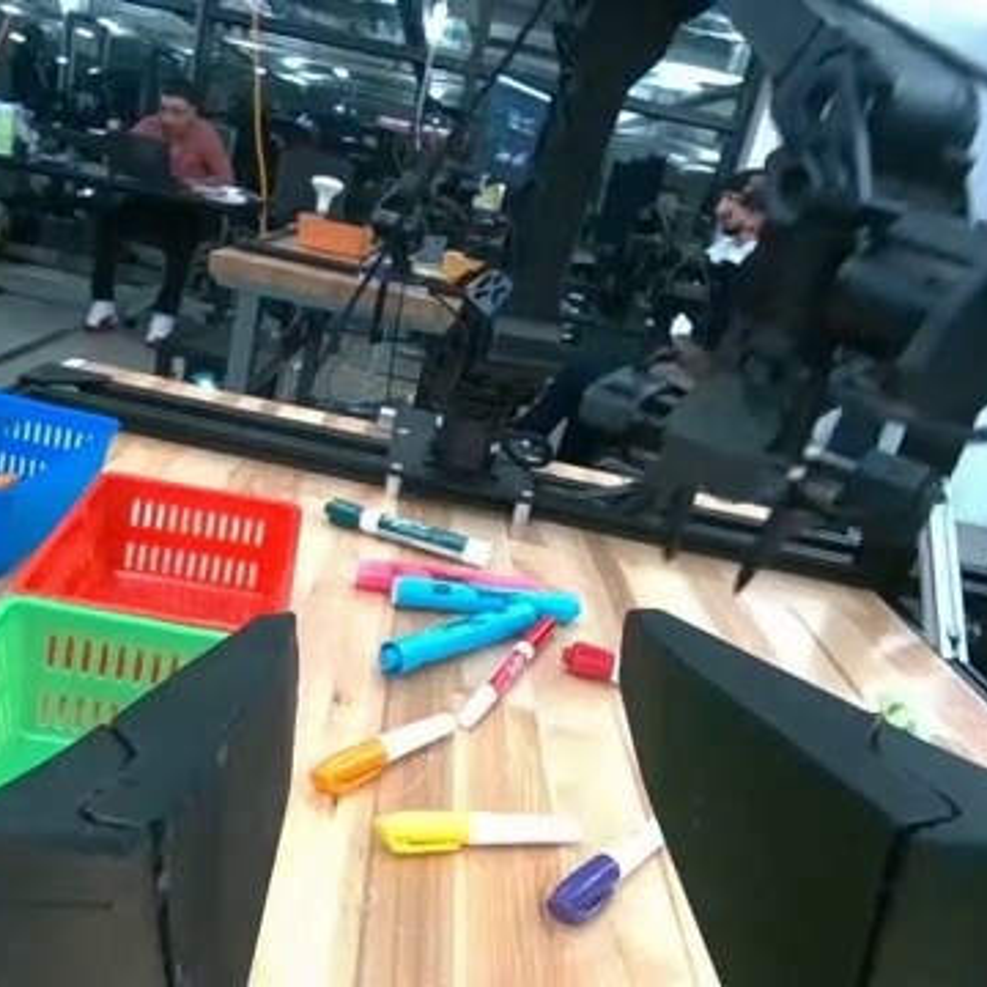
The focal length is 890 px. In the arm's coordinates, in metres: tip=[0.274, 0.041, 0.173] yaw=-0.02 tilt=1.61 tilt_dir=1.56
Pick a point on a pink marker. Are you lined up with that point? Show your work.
Pink marker: at (511, 670)
Where the gripper would land if lowered straight down: below the picture
Offset right in the picture ≈ 0.081 m
Offset up in the picture ≈ 0.336 m
Picture right, in the arm's axes = (cos(yaw), sin(yaw)) = (cos(-0.02), sin(-0.02)) = (1.000, -0.020)
Picture up, in the arm's axes = (-sin(yaw), cos(yaw)) = (0.020, 1.000)
Move = offset right × picture right + offset up × picture up = 0.081 × (1.000, -0.020) + 0.336 × (0.020, 1.000) = (0.088, 0.334) m
Goal = tip + move = (0.274, 0.041) + (0.088, 0.334) = (0.362, 0.375) m
Length of the move = √(0.088² + 0.334²) = 0.345 m
Lined up (within 0.02 m)? 0.345 ≥ 0.02, so no
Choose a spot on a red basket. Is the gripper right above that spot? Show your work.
Red basket: at (165, 549)
Where the gripper would land if lowered straight down: below the picture
Offset right in the picture ≈ -0.119 m
Offset up in the picture ≈ 0.378 m
Picture right, in the arm's axes = (cos(yaw), sin(yaw)) = (cos(-0.02), sin(-0.02)) = (1.000, -0.020)
Picture up, in the arm's axes = (-sin(yaw), cos(yaw)) = (0.020, 1.000)
Move = offset right × picture right + offset up × picture up = -0.119 × (1.000, -0.020) + 0.378 × (0.020, 1.000) = (-0.111, 0.380) m
Goal = tip + move = (0.274, 0.041) + (-0.111, 0.380) = (0.163, 0.421) m
Length of the move = √((-0.111)² + 0.380²) = 0.396 m
Lined up (within 0.02 m)? 0.396 ≥ 0.02, so no
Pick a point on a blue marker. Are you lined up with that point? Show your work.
Blue marker: at (440, 642)
Where the gripper would land if lowered straight down: below the picture
Offset right in the picture ≈ 0.041 m
Offset up in the picture ≈ 0.337 m
Picture right, in the arm's axes = (cos(yaw), sin(yaw)) = (cos(-0.02), sin(-0.02)) = (1.000, -0.020)
Picture up, in the arm's axes = (-sin(yaw), cos(yaw)) = (0.020, 1.000)
Move = offset right × picture right + offset up × picture up = 0.041 × (1.000, -0.020) + 0.337 × (0.020, 1.000) = (0.048, 0.336) m
Goal = tip + move = (0.274, 0.041) + (0.048, 0.336) = (0.322, 0.377) m
Length of the move = √(0.048² + 0.336²) = 0.339 m
Lined up (within 0.02 m)? 0.339 ≥ 0.02, so no
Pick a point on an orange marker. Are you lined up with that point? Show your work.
Orange marker: at (355, 766)
Where the gripper would land if lowered straight down: below the picture
Offset right in the picture ≈ 0.000 m
Offset up in the picture ≈ 0.228 m
Picture right, in the arm's axes = (cos(yaw), sin(yaw)) = (cos(-0.02), sin(-0.02)) = (1.000, -0.020)
Picture up, in the arm's axes = (-sin(yaw), cos(yaw)) = (0.020, 1.000)
Move = offset right × picture right + offset up × picture up = 0.000 × (1.000, -0.020) + 0.228 × (0.020, 1.000) = (0.005, 0.228) m
Goal = tip + move = (0.274, 0.041) + (0.005, 0.228) = (0.279, 0.269) m
Length of the move = √(0.005² + 0.228²) = 0.228 m
Lined up (within 0.02 m)? 0.228 ≥ 0.02, so no
